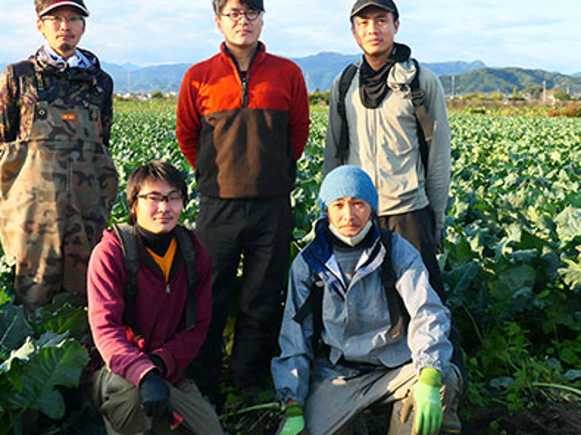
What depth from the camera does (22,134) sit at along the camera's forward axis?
12.8ft

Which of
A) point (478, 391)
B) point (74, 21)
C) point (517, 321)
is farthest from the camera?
point (517, 321)

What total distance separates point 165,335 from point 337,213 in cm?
101

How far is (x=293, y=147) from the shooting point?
4.30m

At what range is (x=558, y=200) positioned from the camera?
6860mm

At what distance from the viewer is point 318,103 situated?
216ft

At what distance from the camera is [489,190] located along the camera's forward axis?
9498 mm

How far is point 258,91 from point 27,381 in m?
2.01

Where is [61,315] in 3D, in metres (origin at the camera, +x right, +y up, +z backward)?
(-1.11, -0.47, -3.40)

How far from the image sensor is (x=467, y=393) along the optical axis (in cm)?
432

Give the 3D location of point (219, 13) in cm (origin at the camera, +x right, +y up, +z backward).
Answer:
(-38, 110, -388)

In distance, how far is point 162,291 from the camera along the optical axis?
3.41m

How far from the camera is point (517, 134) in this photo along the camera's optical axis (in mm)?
22396

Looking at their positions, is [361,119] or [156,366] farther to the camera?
[361,119]

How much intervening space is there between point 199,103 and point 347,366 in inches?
66.8

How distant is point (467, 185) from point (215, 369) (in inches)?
255

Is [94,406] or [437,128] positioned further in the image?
[437,128]

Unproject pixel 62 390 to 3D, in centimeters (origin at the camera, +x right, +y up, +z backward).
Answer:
(-114, -87, -351)

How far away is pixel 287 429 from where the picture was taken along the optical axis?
3261mm

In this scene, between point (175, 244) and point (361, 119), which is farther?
point (361, 119)

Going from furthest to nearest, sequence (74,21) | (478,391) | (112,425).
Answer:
(478,391), (74,21), (112,425)

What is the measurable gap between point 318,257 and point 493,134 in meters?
20.0

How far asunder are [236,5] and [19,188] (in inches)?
61.1
